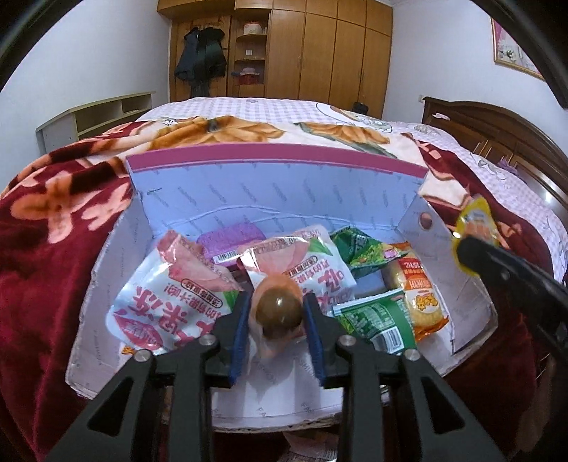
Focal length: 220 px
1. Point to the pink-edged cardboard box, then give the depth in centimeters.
(277, 185), 18 cm
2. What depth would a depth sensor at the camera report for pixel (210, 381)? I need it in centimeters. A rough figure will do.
About 6 cm.
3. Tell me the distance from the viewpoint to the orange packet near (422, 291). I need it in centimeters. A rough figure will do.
About 14 cm.
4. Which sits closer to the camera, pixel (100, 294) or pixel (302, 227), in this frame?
Pixel (100, 294) is closer to the camera.
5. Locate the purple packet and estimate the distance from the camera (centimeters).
(231, 238), 18 cm
